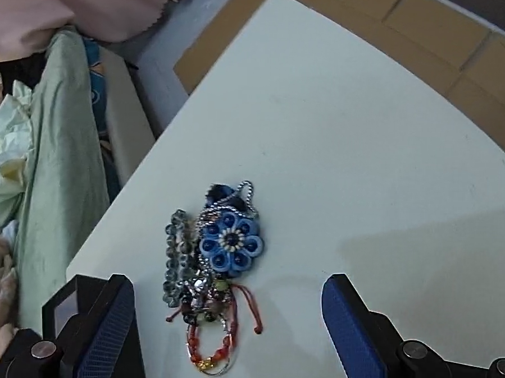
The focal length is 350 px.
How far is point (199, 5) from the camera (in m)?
1.340
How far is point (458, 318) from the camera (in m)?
0.120
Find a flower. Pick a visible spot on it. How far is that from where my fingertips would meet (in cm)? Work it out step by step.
Where the fingertips would meet: pixel (227, 288), depth ≈ 12.9 cm
Flower: pixel (230, 246), depth ≈ 21.2 cm
Forward = object depth - fingertip depth = 21.2 - 12.9 = 8.3 cm
Right of the fingertips ≈ 0.3 cm
Down from the fingertips ≈ -0.4 cm
Total distance = √(forward² + right² + down²) = √(8.3² + 0.3² + (-0.4)²) = 8.3 cm
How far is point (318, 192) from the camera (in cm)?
19.6
